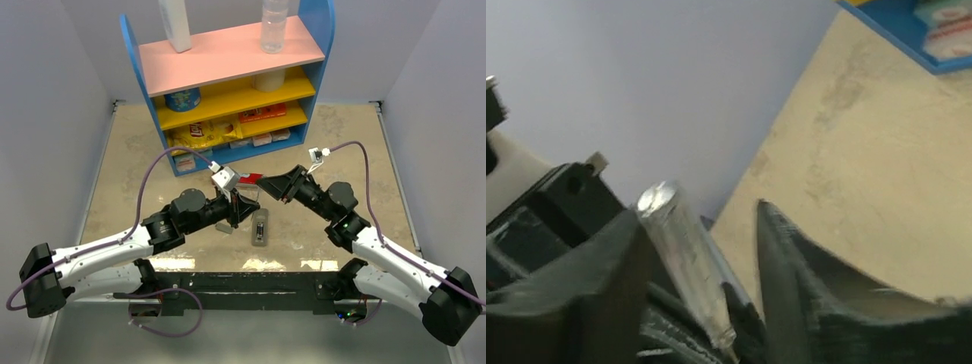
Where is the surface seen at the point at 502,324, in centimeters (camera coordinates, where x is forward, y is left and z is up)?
(4.3, 2.2, -1.4)

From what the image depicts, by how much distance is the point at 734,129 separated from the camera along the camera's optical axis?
782mm

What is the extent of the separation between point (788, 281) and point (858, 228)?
42.8 centimetres

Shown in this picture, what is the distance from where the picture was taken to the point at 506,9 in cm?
61.9

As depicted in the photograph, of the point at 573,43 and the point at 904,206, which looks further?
the point at 573,43

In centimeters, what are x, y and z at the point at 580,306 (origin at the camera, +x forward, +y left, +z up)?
(6.8, 2.2, -1.9)

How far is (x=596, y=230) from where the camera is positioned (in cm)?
20.0

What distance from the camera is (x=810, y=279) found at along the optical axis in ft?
0.28

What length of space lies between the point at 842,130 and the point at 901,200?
0.16m

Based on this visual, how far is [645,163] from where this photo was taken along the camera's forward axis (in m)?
0.76

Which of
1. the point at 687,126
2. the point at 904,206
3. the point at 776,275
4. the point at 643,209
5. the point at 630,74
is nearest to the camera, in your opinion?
the point at 776,275

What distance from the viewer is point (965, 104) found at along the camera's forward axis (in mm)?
441

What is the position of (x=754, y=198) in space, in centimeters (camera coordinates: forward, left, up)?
(71.8, -3.9, -2.6)

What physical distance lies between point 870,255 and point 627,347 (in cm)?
40.2

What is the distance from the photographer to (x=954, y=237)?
1.297 ft

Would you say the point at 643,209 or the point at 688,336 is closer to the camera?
the point at 643,209

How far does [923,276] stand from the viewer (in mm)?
406

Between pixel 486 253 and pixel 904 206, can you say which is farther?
pixel 904 206

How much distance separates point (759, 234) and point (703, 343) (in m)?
0.07

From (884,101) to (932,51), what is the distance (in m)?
0.10

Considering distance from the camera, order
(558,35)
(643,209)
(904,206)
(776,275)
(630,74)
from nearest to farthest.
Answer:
1. (776,275)
2. (643,209)
3. (904,206)
4. (558,35)
5. (630,74)

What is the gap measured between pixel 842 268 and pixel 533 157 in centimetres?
16.8

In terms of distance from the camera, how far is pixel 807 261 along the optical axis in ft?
0.31
